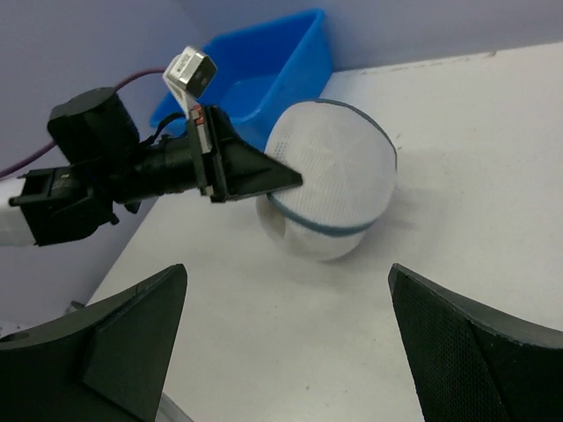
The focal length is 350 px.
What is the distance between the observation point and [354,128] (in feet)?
1.306

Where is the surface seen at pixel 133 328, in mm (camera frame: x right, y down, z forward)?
(-44, 32, 97)

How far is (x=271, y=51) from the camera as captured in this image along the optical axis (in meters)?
0.826

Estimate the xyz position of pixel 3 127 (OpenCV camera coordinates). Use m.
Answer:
(-0.542, -0.170, 0.650)

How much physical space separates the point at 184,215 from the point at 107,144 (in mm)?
424

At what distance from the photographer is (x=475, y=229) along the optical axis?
40.8 cm

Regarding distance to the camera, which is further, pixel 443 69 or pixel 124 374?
pixel 443 69

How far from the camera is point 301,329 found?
460 mm

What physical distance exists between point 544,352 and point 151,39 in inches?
37.99

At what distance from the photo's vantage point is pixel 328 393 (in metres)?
0.400

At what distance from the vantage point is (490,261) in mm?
382

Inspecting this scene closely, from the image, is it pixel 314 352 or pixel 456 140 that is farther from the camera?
pixel 456 140

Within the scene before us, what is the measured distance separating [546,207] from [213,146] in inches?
14.51

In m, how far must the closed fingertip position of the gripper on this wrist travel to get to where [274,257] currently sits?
0.405

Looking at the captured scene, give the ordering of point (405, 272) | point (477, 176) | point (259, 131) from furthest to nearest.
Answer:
point (259, 131) → point (477, 176) → point (405, 272)

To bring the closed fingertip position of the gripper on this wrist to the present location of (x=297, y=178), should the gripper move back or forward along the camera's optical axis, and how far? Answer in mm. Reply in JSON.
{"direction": "forward", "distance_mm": 208}

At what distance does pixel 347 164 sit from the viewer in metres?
0.378

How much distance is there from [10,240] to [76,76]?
0.521 meters

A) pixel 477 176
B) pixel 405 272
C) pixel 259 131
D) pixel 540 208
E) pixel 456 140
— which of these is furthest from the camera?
pixel 259 131

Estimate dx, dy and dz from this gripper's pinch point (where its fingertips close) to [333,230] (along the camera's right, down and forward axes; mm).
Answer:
(50, -3, 224)

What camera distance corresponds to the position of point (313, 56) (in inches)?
25.98

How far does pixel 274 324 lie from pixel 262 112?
13.63 inches

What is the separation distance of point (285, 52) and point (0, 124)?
599 mm

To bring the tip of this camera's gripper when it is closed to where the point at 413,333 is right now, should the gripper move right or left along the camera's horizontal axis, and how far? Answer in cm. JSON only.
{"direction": "right", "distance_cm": 4.4}

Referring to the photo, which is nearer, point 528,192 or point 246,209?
point 528,192

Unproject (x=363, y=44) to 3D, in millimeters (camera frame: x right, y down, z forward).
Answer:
(152, -348, 695)

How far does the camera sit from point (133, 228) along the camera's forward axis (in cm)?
86.4
